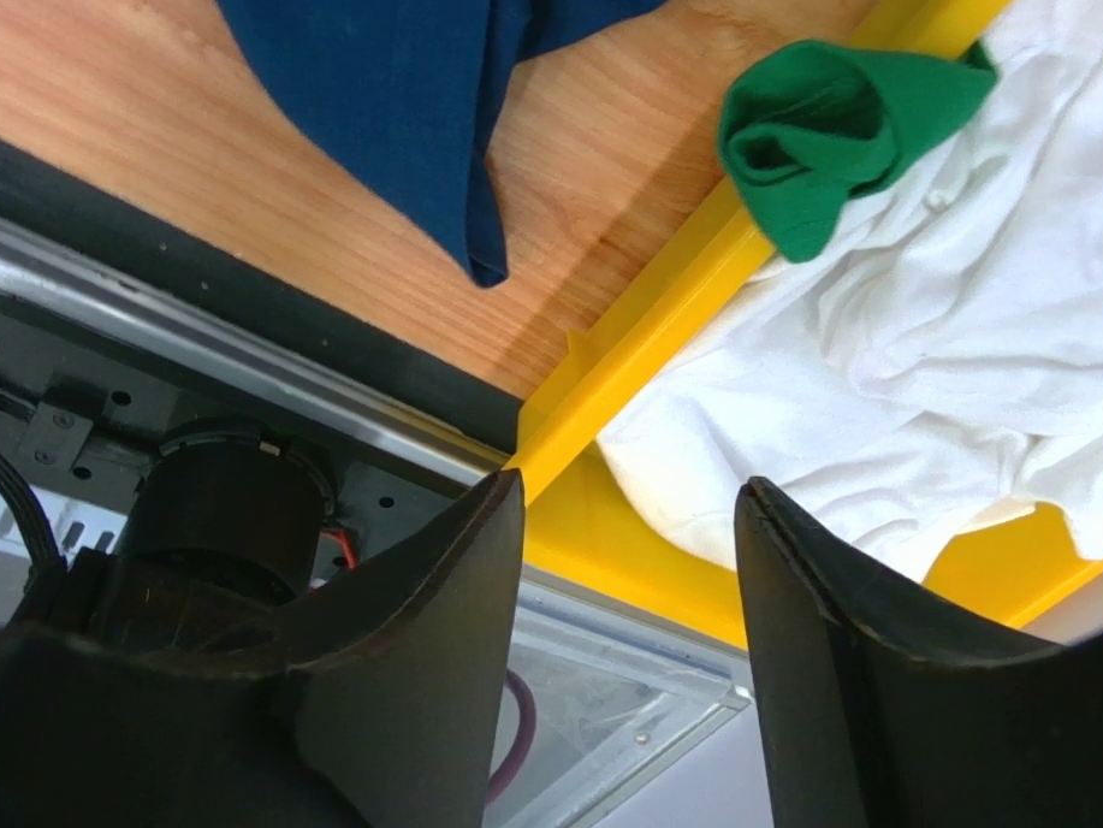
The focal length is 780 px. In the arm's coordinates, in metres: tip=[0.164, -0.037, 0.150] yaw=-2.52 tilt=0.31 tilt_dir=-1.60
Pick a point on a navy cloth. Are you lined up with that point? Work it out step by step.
Navy cloth: at (385, 43)
Going straight down, the gripper lands at: (551, 199)
Gap right in the image ≈ -0.044 m
Gap up in the image ≈ 0.054 m
Image right, in the arm's axes = (cos(yaw), sin(yaw)) = (cos(-2.52), sin(-2.52)) = (-0.813, -0.582)
Image up, in the arm's axes = (-sin(yaw), cos(yaw)) = (0.582, -0.813)
Move = gap right × image right + gap up × image up = -0.044 × (-0.813, -0.582) + 0.054 × (0.582, -0.813) = (0.067, -0.018) m
New position = tip + move = (0.164, -0.037) + (0.067, -0.018) = (0.231, -0.055) m
Length of the move = √(0.067² + (-0.018)²) = 0.069 m
Lined up (within 0.02 m)? 0.069 ≥ 0.02, so no
